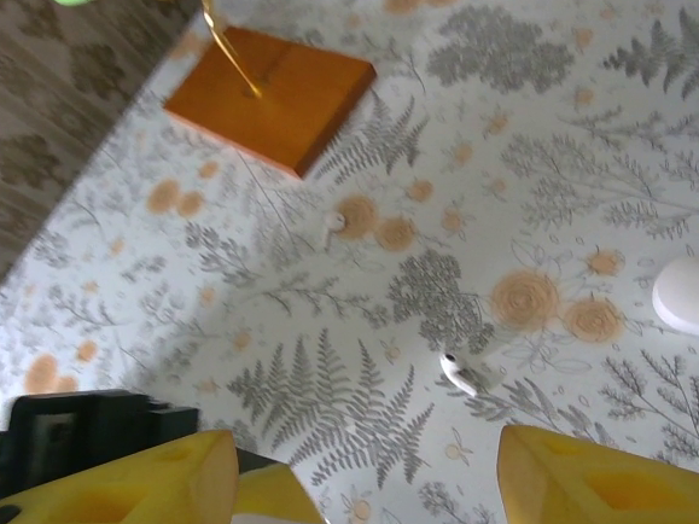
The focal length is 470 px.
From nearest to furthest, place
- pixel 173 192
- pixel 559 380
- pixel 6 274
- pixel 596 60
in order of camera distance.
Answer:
pixel 559 380 < pixel 596 60 < pixel 173 192 < pixel 6 274

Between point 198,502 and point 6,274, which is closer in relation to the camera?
point 198,502

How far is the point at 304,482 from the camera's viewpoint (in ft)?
1.007

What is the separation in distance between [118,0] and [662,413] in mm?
705

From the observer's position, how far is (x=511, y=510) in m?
0.087

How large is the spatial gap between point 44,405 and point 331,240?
0.251 metres

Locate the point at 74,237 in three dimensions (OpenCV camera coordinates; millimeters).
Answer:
(-294, -26, 509)

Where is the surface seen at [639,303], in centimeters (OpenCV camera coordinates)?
(17.2, 2.5, 27.3)

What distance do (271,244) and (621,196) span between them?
10.38 inches

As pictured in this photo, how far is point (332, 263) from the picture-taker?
0.368 metres

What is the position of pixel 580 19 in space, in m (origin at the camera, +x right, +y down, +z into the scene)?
(0.184, -0.193, 0.372)

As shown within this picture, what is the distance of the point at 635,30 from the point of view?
1.142 ft

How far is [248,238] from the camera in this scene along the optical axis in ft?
1.352

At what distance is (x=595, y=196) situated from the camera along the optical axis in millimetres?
309

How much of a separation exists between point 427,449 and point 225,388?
16.2 centimetres

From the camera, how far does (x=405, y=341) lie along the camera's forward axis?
1.049 feet

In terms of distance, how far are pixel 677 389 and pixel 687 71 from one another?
221 mm

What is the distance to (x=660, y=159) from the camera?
0.302 meters

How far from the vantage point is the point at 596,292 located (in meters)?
0.285

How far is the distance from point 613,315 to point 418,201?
15.7 cm

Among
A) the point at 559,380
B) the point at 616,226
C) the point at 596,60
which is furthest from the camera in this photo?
the point at 596,60

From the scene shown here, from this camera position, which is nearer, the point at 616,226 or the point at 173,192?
the point at 616,226

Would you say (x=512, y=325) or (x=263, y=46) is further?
(x=263, y=46)
